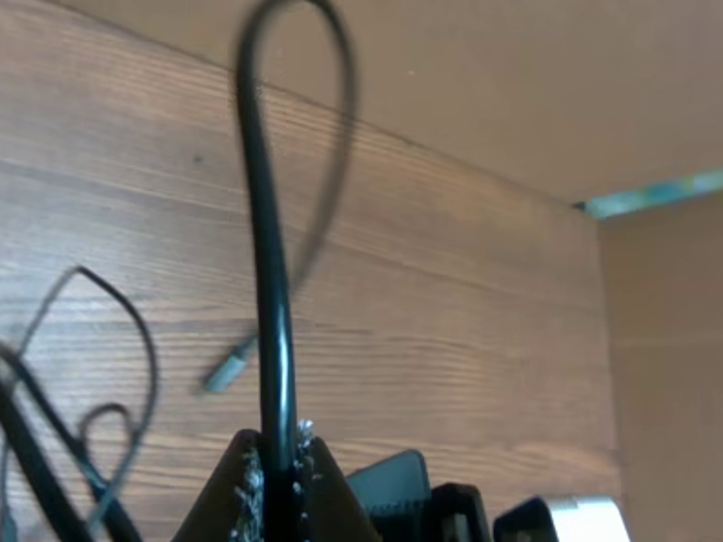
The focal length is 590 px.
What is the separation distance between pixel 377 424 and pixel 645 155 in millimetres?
516

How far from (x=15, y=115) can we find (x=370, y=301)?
415 mm

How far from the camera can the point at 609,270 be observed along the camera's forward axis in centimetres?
104.2

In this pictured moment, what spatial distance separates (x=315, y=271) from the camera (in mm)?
652

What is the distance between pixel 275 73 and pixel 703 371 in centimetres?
73.3

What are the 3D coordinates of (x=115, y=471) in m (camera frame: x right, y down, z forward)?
(-0.206, 0.169, 0.477)

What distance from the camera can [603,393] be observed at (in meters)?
0.98

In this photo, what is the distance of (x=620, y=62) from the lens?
63.6cm

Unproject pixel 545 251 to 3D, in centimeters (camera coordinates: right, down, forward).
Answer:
(27.8, -3.0, 94.8)

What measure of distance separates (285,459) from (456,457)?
0.70 meters

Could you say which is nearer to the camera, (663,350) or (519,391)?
(519,391)

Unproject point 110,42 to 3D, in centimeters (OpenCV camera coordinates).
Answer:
(-24.2, -22.1, 53.8)

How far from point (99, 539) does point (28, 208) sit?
279mm

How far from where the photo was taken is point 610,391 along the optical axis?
993mm

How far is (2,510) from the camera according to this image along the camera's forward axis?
0.42m

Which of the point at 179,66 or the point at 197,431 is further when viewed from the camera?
the point at 179,66

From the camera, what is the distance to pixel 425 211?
2.577ft

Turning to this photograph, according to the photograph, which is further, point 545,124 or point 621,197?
point 621,197

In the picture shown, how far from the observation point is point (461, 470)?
743mm

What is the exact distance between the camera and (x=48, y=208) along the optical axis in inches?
18.72

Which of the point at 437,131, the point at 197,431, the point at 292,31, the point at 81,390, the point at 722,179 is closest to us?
the point at 81,390

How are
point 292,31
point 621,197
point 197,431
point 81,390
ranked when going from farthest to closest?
point 621,197, point 292,31, point 197,431, point 81,390

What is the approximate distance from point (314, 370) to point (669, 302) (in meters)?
0.61
